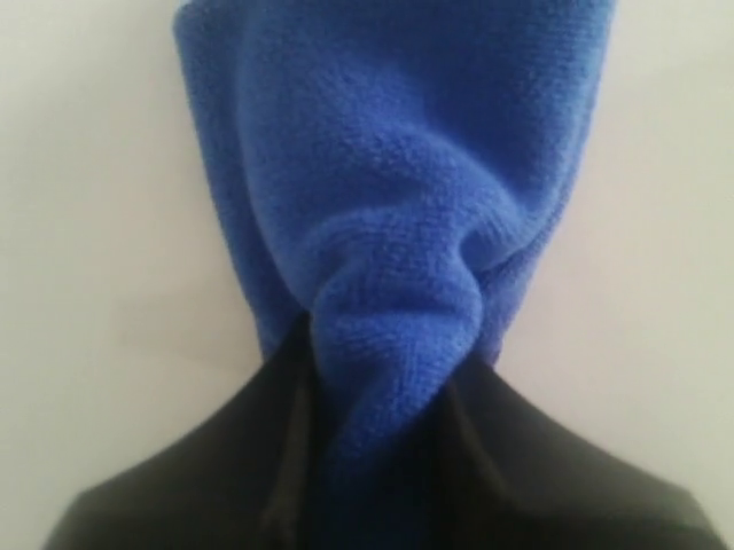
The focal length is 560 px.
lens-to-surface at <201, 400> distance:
6 inches.
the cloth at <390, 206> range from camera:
4 inches.
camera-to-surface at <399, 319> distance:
4 inches.
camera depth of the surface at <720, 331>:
6 inches.
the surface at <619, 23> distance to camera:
5 inches.
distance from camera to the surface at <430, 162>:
4 inches.
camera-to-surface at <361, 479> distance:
4 inches.
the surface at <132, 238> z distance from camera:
5 inches.
